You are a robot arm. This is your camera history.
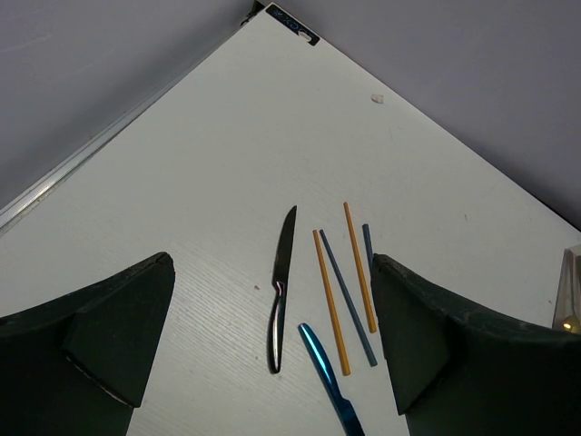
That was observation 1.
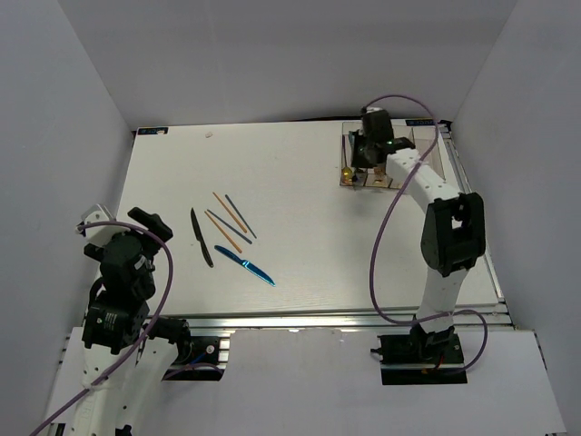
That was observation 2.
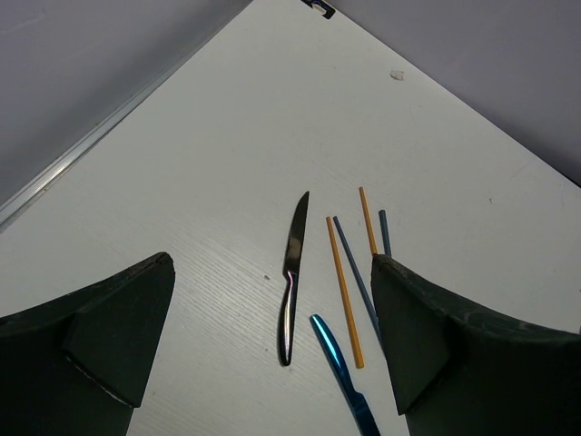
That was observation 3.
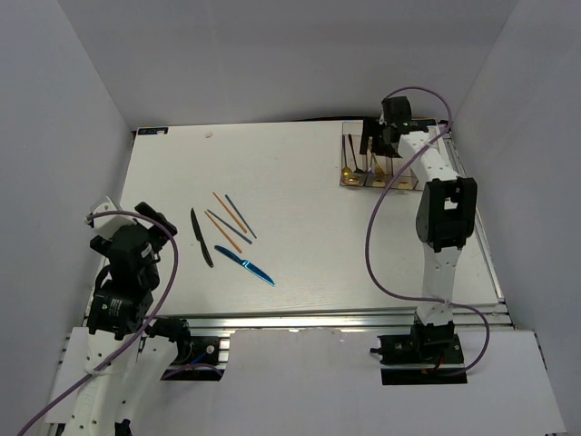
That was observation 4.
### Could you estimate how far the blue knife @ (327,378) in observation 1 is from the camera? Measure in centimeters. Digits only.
41.3

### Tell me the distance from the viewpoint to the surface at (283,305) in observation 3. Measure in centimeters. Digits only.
41.1

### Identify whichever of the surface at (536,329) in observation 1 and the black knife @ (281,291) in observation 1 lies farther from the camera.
black knife @ (281,291) in observation 1

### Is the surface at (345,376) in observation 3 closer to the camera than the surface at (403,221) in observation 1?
Yes

